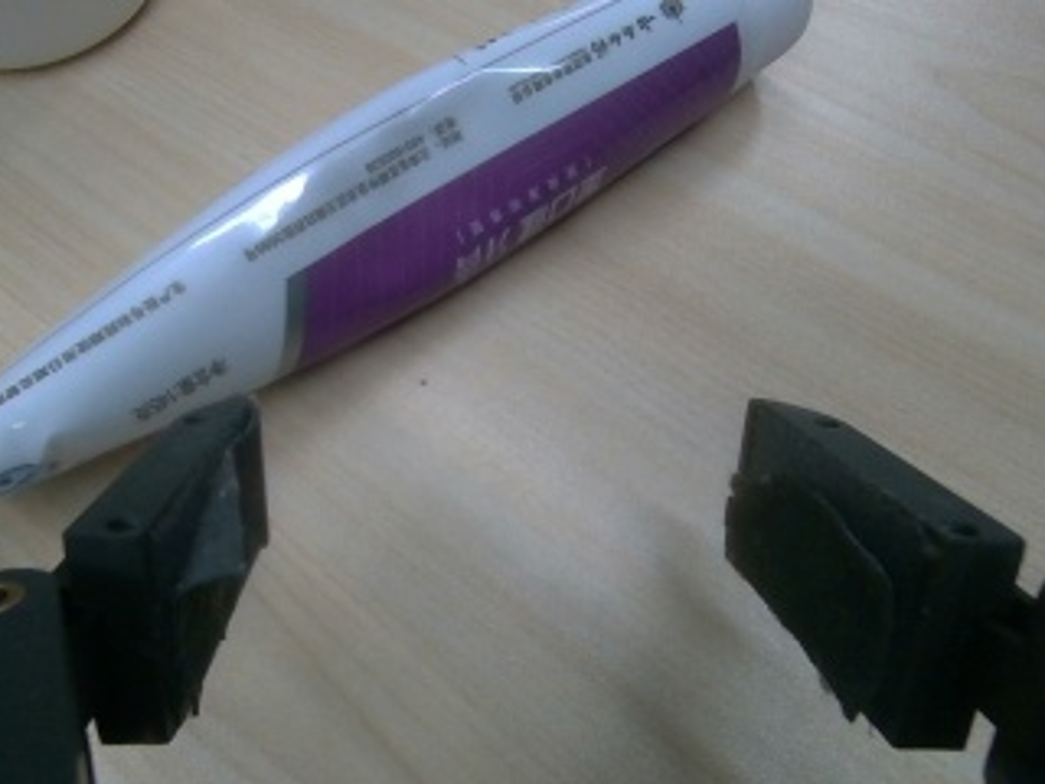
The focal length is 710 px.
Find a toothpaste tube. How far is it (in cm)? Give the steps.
Pixel: (403, 200)
Endpoints: (255, 177), (352, 340)
Apparent size = √((352 − 255)² + (340 − 177)²) = 190 px
Real size ≈ 3.3 cm
Distance from the camera = focal length × real size ÷ apparent size = 710 × 3.3 ÷ 190 = 12.3 cm
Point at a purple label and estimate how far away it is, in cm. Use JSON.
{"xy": [442, 240], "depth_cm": 13.0}
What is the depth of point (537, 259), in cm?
14.9
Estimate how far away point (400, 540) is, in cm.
12.6
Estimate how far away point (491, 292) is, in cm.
14.6
